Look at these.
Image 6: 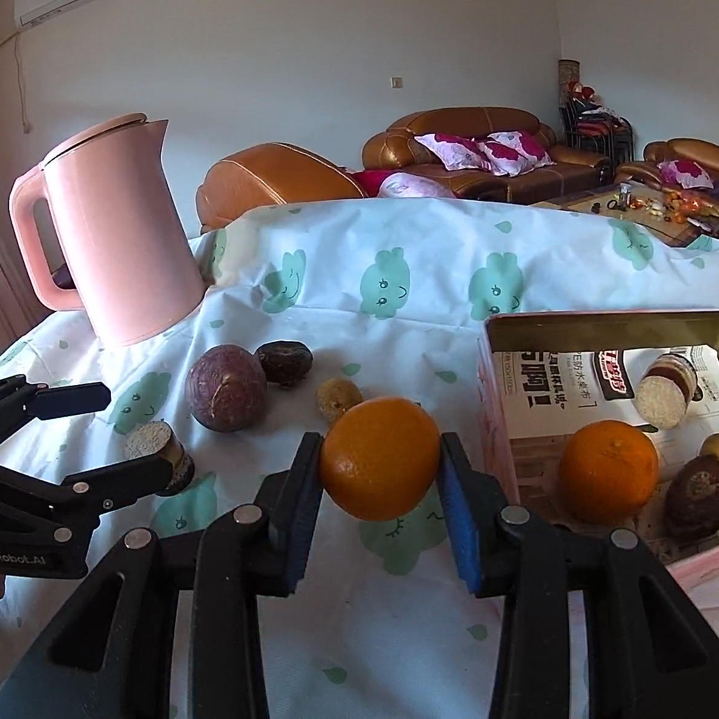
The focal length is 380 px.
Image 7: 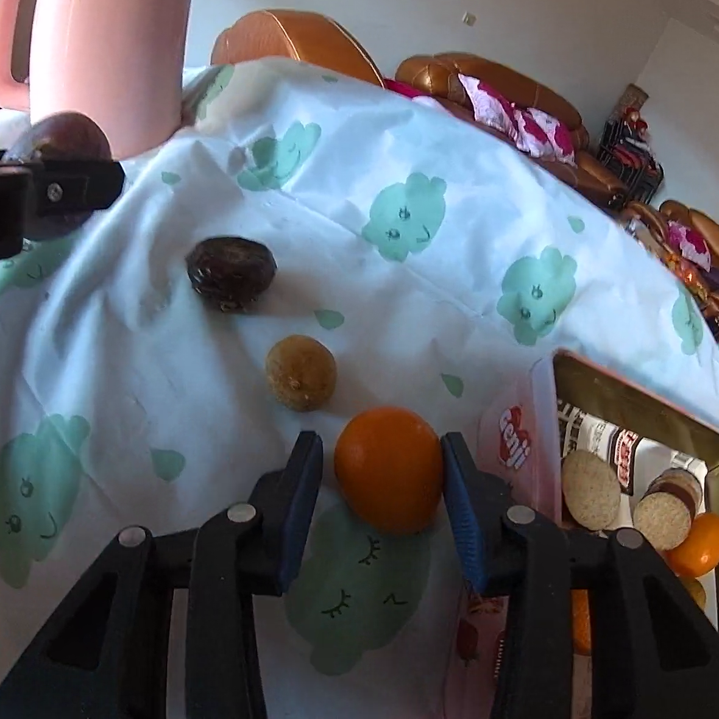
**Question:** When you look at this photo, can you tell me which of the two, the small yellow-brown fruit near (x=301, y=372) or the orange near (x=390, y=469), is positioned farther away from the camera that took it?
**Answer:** the small yellow-brown fruit

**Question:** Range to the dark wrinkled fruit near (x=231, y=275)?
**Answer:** approx. 13.9 cm

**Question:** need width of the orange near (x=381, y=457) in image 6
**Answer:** approx. 3.5 cm

